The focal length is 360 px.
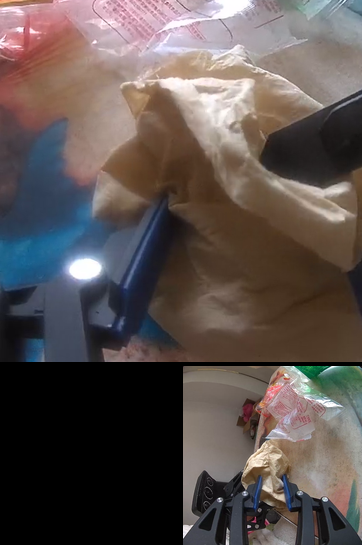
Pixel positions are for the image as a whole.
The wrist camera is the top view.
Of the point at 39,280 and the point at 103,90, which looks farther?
the point at 103,90

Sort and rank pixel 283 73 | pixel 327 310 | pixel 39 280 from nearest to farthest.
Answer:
pixel 327 310
pixel 39 280
pixel 283 73

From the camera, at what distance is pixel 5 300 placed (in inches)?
3.20

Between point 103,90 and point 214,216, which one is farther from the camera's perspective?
point 103,90

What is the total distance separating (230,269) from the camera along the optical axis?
11.2 centimetres

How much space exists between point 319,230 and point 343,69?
11.2 cm

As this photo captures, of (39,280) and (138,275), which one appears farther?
(39,280)

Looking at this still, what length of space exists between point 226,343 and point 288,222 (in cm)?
4.9

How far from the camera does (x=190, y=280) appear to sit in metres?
0.119

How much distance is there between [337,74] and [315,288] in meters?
0.108

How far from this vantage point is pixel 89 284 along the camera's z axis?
8.2cm

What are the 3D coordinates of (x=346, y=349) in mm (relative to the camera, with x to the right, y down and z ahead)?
(50, 58, 101)

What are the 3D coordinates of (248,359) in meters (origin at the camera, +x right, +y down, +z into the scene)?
(0.019, 0.059, 0.106)

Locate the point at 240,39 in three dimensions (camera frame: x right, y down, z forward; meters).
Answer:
(0.026, -0.065, 0.157)

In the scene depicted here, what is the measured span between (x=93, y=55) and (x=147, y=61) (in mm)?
41

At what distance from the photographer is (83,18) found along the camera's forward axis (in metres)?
0.176

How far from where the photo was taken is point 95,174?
15.1 cm

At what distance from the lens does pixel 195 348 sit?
111 millimetres

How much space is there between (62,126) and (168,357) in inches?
4.45

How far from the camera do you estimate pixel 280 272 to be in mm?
106

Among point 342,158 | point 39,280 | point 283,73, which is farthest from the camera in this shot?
point 283,73

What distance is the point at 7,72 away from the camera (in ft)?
0.648

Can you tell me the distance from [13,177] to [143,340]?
0.304 ft
